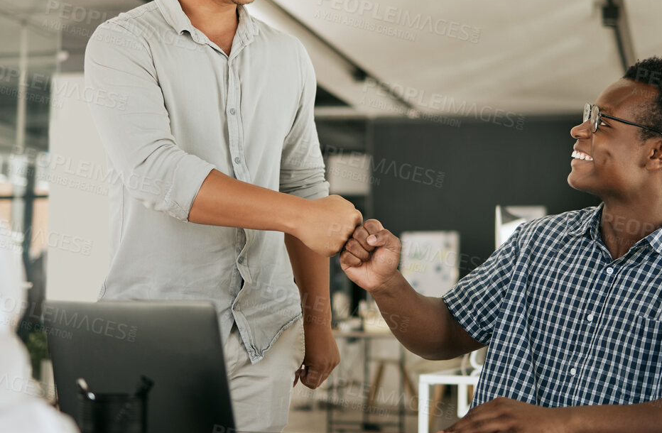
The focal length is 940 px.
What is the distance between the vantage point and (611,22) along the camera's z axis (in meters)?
6.83

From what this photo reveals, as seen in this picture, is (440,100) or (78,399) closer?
(78,399)

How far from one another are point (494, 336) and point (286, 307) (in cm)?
52

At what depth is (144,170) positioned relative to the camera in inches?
67.9

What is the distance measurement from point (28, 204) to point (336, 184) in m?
6.94

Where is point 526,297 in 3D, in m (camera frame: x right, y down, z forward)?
(0.44, 0.18, 2.11)

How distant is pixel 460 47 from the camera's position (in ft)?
25.1

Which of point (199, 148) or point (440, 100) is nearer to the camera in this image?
point (199, 148)

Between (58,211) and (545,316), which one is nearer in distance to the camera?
(545,316)

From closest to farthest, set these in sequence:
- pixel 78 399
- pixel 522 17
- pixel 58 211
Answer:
pixel 78 399 < pixel 58 211 < pixel 522 17

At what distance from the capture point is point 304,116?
2119 mm

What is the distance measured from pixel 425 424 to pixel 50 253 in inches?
96.6

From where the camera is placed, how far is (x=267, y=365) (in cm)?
186

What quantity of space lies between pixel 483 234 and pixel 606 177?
9.66 meters

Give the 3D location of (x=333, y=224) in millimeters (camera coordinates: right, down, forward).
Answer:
(5, 14, 1722)

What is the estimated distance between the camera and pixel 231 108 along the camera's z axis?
1933 mm

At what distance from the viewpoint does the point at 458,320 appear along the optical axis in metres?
2.19

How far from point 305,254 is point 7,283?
48.0 inches

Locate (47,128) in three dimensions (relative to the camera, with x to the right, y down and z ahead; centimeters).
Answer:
(-162, -51, 544)

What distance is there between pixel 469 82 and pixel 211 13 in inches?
296

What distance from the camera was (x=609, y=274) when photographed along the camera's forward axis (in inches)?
78.5

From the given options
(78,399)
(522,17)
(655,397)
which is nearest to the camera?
(78,399)

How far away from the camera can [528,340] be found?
2054 mm
